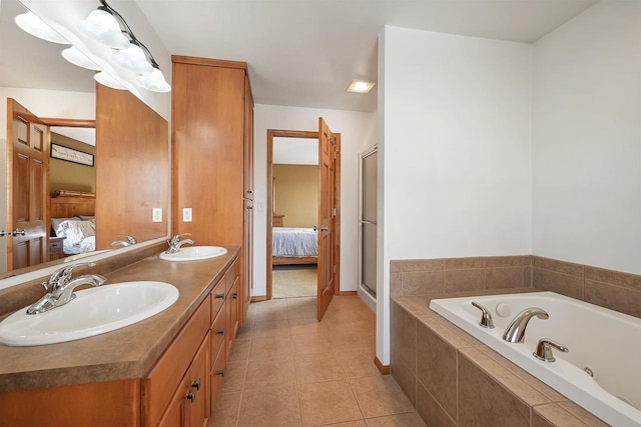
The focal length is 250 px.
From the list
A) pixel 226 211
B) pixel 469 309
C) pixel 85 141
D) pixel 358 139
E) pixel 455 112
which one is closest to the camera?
pixel 85 141

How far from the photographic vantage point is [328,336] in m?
2.22

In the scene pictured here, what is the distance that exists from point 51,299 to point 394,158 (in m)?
1.76

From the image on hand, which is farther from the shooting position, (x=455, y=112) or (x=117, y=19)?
(x=455, y=112)

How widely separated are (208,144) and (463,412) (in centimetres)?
235

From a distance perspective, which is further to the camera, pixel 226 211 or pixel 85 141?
pixel 226 211

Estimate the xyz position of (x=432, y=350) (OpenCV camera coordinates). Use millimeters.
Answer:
(570, 700, 1281)

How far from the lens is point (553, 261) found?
1.76 m

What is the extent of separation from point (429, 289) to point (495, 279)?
54 cm

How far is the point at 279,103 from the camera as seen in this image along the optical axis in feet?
9.90

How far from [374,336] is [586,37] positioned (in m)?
2.57

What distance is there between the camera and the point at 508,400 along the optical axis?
33.7 inches

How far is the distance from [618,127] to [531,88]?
2.24ft

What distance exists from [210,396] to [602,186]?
8.07 ft

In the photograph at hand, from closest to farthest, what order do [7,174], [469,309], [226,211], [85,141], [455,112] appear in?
[7,174] → [85,141] → [469,309] → [455,112] → [226,211]

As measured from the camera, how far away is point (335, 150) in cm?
312

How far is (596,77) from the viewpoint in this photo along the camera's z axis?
4.94ft

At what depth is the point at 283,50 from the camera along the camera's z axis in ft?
6.61

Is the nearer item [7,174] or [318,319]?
[7,174]

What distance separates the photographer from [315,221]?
6.76m

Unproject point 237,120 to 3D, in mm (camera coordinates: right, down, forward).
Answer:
(-702, -792, 2133)

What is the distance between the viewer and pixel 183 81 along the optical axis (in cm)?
209

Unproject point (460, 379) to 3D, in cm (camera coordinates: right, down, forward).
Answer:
(60, 71, 108)
